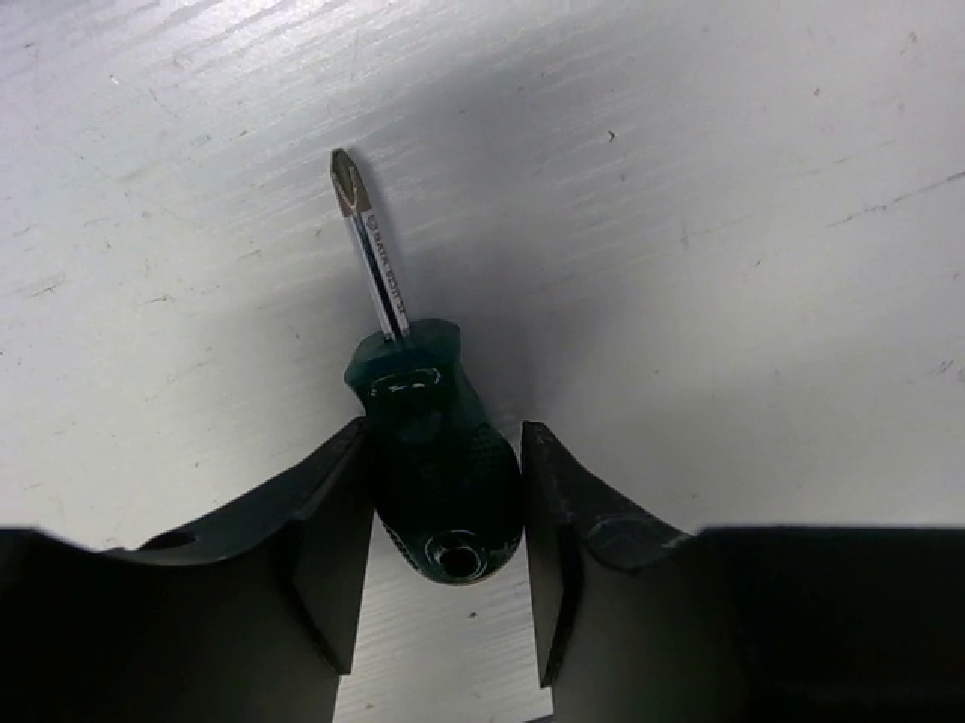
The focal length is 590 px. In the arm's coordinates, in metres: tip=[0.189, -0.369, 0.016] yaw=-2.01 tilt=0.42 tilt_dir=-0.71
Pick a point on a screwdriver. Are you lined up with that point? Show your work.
Screwdriver: pixel (430, 452)
Going straight down, the gripper lands at: (449, 433)
Offset right in the picture ≈ -0.005 m
Offset up in the picture ≈ 0.010 m (measured in the arm's xy plane; from this camera angle, the point appears below the landing spot)
Picture right, in the arm's axes = (cos(yaw), sin(yaw)) = (cos(-2.01), sin(-2.01)) = (-0.425, -0.905)
Picture up, in the arm's axes = (-sin(yaw), cos(yaw)) = (0.905, -0.425)
Move = offset right × picture right + offset up × picture up = -0.005 × (-0.425, -0.905) + 0.010 × (0.905, -0.425) = (0.011, 0.000) m
Goal = tip + move = (0.189, -0.369) + (0.011, 0.000) = (0.200, -0.369) m
Length of the move = √(0.011² + 0.000²) = 0.011 m
Lined up (within 0.02 m)? 0.011 < 0.02, so yes
